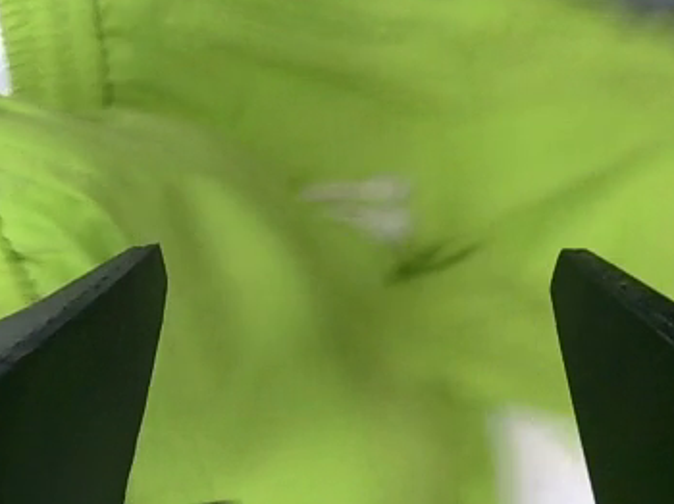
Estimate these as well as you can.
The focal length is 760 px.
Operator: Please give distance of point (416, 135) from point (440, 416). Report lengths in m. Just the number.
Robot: 0.151
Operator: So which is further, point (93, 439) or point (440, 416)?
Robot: point (440, 416)
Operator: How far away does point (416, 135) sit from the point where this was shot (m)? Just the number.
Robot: 0.410
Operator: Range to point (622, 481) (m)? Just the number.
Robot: 0.116
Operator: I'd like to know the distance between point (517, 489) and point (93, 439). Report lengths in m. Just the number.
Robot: 0.368
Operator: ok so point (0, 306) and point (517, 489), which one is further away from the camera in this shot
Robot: point (517, 489)
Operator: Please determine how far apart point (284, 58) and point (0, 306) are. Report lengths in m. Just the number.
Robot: 0.185
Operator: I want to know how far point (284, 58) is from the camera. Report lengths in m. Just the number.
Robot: 0.394
